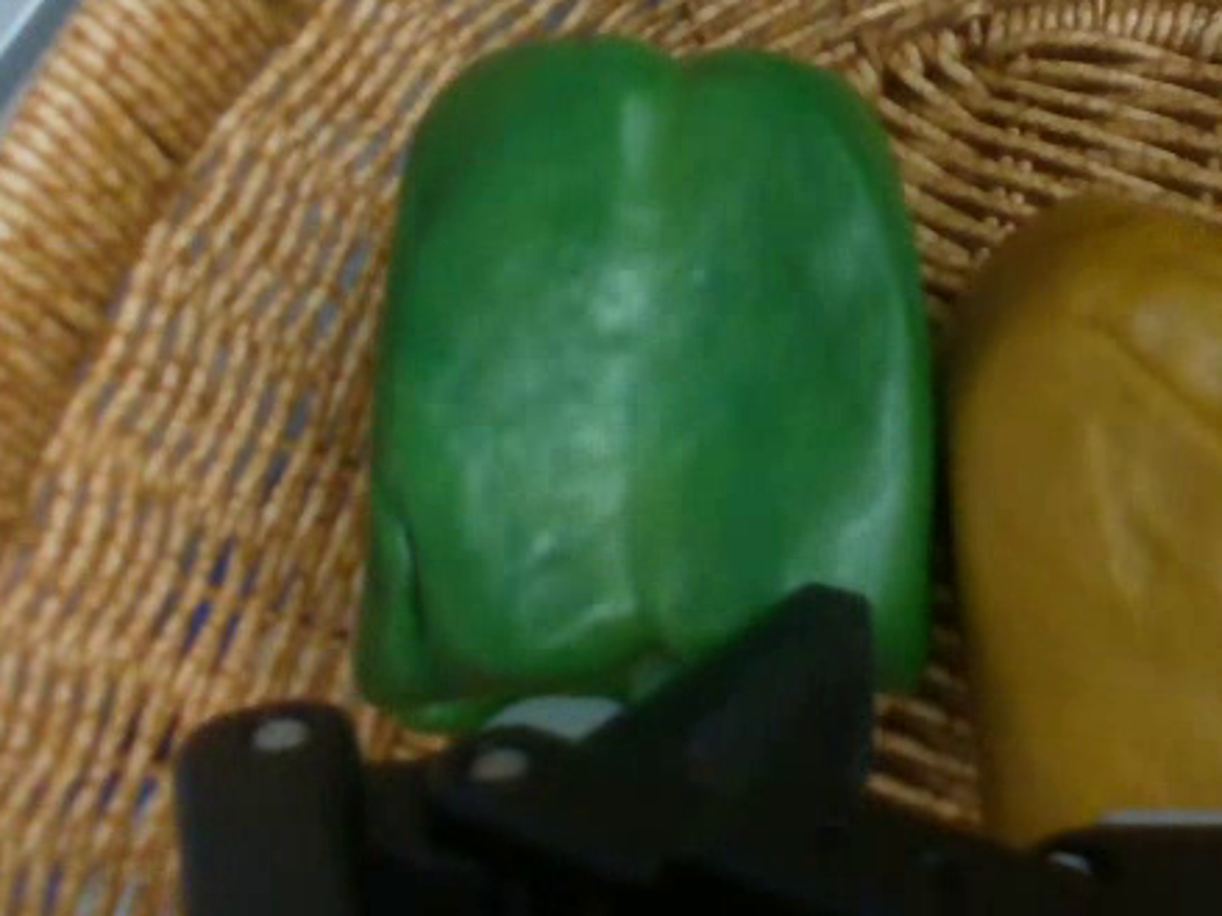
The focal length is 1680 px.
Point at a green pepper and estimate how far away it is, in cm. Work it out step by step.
Pixel: (652, 416)
Endpoints: (377, 384), (928, 384)
Size in pixels = 928 - 377 = 551 px
Actual size ≈ 5.4 cm
Depth = focal length · actual size / size in pixels = 1680 · 5.4 / 551 = 16.5 cm
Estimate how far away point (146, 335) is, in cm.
18.6
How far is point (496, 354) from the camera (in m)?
0.164
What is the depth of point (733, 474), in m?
0.166
